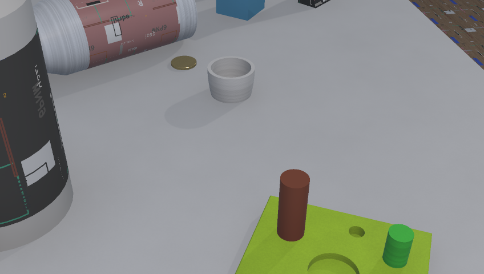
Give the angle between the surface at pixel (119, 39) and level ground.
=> Approximately 88 degrees.
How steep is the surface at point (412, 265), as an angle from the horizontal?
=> Approximately 0 degrees.
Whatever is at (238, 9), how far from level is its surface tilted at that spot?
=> Approximately 90 degrees.
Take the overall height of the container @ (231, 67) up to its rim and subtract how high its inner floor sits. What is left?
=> Approximately 16 mm.
